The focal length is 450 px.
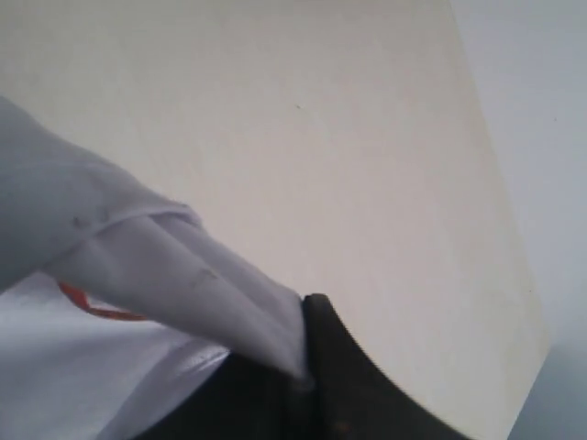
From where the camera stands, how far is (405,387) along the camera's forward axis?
1.470ft

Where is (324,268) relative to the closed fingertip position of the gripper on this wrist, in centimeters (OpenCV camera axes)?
(2.6, 2.2, 26.9)

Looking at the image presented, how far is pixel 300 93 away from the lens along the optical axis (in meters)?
0.388

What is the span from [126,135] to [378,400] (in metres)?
0.253

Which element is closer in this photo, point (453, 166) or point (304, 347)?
point (304, 347)

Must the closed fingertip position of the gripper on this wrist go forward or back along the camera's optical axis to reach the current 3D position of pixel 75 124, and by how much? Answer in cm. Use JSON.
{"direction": "forward", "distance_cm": 14.3}

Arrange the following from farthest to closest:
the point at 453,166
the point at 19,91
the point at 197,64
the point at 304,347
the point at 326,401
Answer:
the point at 453,166
the point at 197,64
the point at 19,91
the point at 304,347
the point at 326,401

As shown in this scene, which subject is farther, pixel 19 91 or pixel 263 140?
pixel 263 140

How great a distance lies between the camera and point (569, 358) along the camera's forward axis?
652mm

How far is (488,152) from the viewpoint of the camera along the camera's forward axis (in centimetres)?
60.2

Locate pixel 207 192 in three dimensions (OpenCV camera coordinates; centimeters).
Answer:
(-5.9, -0.8, 31.9)

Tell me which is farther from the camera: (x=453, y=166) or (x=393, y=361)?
(x=453, y=166)

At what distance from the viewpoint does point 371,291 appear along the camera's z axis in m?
0.427

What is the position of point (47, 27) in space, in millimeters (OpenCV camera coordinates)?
(-139, -100, 259)

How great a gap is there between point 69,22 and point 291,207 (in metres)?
0.198

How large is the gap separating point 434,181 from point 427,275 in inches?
4.18

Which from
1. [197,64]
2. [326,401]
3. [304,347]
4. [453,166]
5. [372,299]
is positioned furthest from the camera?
[453,166]

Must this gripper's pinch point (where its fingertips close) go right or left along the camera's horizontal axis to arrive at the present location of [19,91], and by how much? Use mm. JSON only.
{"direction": "left", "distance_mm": 149}

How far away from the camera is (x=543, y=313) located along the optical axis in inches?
25.60

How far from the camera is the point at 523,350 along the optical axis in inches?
24.40

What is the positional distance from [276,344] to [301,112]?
0.316 meters

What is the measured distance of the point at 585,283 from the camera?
0.588m

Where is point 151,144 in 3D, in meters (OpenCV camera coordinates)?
(-0.091, -0.039, 0.295)

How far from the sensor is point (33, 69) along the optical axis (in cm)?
25.3

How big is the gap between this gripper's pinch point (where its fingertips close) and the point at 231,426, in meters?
0.058

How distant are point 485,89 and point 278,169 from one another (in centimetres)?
34.4

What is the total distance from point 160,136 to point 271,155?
93mm
